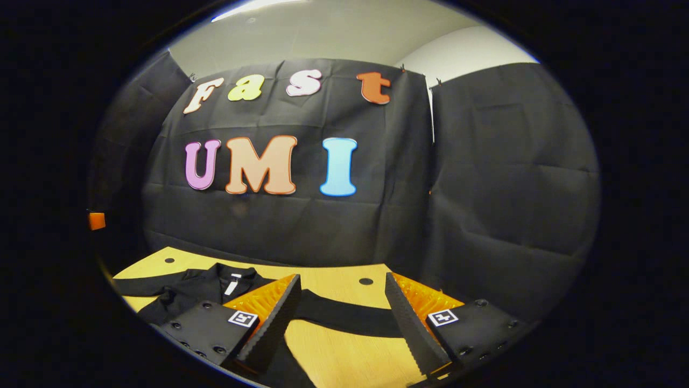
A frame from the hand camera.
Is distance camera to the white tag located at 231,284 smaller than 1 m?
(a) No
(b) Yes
(b) Yes
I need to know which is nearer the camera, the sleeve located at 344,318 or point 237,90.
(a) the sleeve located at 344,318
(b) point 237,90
(a) the sleeve located at 344,318
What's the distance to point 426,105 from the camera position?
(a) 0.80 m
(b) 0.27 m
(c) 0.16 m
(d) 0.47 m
(a) 0.80 m
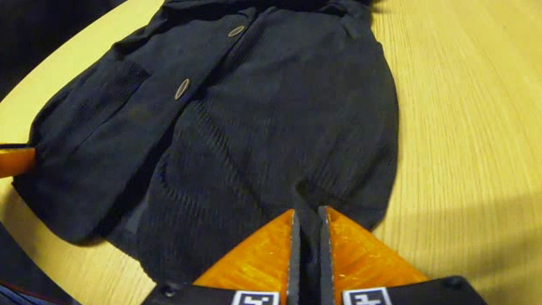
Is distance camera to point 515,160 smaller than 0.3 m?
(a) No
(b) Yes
(b) Yes
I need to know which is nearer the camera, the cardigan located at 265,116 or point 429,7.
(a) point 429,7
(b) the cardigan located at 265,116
(b) the cardigan located at 265,116
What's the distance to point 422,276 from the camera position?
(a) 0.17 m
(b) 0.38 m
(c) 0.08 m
(c) 0.08 m
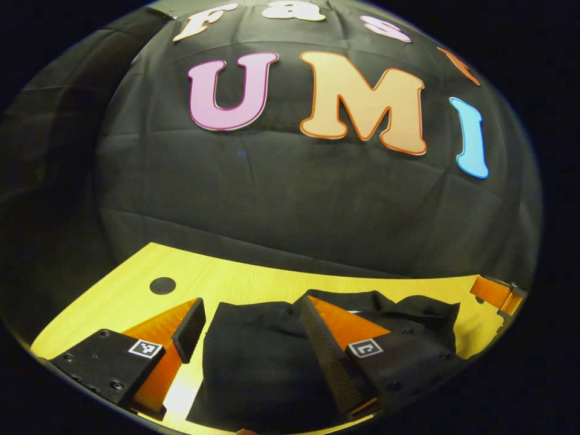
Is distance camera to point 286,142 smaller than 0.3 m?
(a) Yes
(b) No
(b) No
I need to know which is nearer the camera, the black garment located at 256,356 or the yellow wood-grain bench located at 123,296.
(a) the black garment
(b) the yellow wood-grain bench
(a) the black garment
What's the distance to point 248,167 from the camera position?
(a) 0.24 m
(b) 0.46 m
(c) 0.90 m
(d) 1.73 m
(b) 0.46 m
